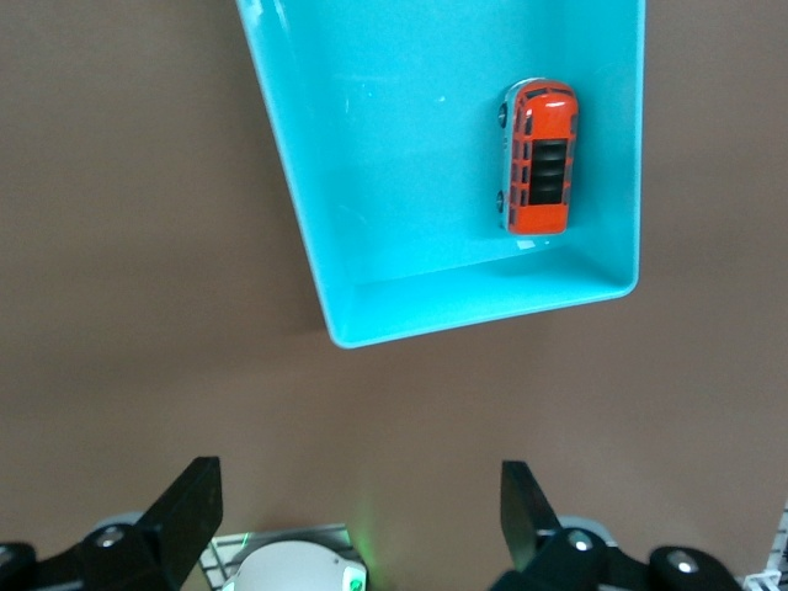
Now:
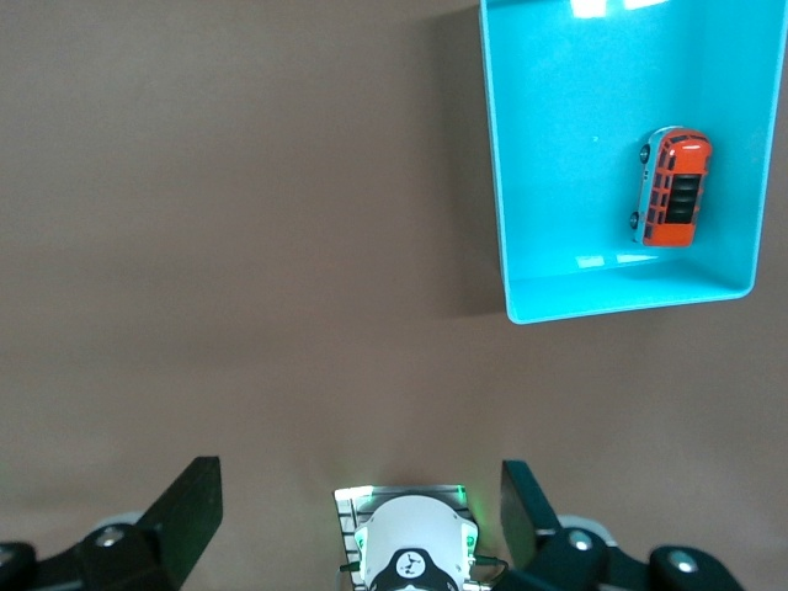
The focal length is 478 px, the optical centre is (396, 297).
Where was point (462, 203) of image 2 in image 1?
[282, 192]
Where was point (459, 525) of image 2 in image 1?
[341, 570]
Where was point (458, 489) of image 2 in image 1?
[342, 527]
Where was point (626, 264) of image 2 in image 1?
[493, 257]
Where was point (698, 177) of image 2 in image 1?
[564, 144]
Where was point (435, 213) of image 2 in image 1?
[249, 207]
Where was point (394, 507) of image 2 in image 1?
[263, 557]
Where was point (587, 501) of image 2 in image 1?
[489, 526]
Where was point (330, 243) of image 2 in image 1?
[121, 253]
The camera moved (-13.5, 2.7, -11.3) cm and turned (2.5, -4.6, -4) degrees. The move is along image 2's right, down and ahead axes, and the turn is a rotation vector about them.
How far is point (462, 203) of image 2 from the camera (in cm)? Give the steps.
Match in image 1: (282, 192)
Lens distortion: small
Corrected for the turn = (282, 192) rotated by (-2.5, 4.6, 4) degrees = (329, 209)
Disparity in x = 329 − 462 = -133 px
Pixels from centre = 329 − 396 = -67 px
Depth = (focal length × move right − pixels from centre × move ahead) ÷ disparity = (478 × (-13.5) − (-67) × (-11.3)) ÷ (-133) = (-6453 − 757.1) ÷ (-133) = -7210.1 ÷ (-133) = 54.2 cm
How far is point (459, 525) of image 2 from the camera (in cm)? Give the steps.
Match in image 1: (341, 570)
Lens distortion: small
Corrected for the turn = (341, 570) rotated by (-2.5, 4.6, 4) degrees = (359, 593)
Disparity in x = 359 − 459 = -100 px
Pixels from centre = 359 − 396 = -37 px
Depth = (focal length × move right − pixels from centre × move ahead) ÷ disparity = (478 × (-13.5) − (-37) × (-11.3)) ÷ (-100) = (-6453 − 418.1) ÷ (-100) = -6871.1 ÷ (-100) = 68.7 cm
